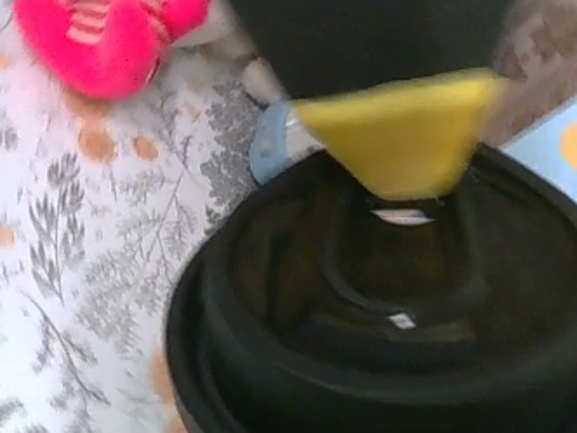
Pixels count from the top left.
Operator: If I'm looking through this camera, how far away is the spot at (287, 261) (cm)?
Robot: 12.5 cm
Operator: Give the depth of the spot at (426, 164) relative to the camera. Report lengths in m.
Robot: 0.126 m
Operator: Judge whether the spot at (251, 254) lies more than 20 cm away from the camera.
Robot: no
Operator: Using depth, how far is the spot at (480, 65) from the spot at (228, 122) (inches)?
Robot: 19.3 in
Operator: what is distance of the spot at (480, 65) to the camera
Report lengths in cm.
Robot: 10.8 cm
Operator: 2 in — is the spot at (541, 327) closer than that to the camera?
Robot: no
